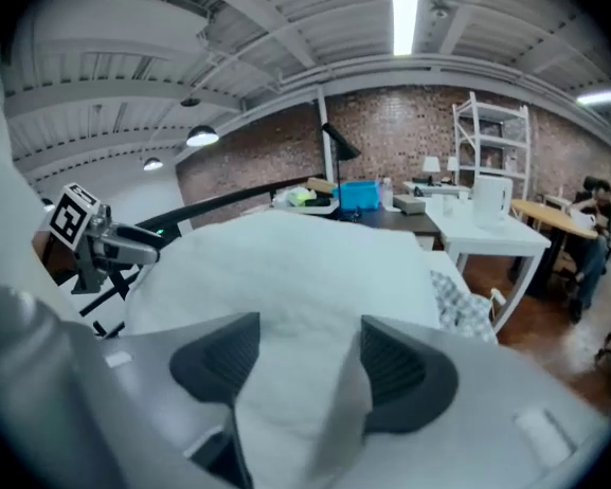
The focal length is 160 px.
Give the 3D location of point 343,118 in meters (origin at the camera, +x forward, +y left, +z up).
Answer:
(2.259, -0.652, 2.162)

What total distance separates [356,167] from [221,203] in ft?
7.79

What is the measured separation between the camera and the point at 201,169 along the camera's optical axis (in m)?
4.24

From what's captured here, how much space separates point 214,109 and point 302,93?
2257 millimetres

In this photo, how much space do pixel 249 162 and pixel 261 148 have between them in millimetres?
477

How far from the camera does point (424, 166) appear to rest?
155.4 cm

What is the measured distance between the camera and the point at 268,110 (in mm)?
2650

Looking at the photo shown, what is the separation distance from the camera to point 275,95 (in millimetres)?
2527

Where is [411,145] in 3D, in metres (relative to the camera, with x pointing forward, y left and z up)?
(2.019, -1.692, 1.572)

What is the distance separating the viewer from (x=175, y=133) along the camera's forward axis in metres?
3.11

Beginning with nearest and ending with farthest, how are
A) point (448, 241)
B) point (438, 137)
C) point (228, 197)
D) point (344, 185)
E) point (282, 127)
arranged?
point (448, 241) → point (228, 197) → point (344, 185) → point (438, 137) → point (282, 127)

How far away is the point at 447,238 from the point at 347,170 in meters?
2.50

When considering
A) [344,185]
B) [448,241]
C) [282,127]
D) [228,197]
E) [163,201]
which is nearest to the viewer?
[448,241]

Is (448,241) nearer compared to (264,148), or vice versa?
(448,241)

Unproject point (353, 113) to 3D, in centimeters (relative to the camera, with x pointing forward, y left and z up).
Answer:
(216.6, -80.1, 219.3)

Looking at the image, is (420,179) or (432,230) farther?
(420,179)

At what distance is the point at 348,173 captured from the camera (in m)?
2.65

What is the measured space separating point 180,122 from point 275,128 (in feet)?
8.92

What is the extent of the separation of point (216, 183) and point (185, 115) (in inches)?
79.95

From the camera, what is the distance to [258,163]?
3.33 metres

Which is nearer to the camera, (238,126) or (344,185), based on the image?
(344,185)

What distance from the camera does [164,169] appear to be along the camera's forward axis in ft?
14.22

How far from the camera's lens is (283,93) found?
2.33 meters
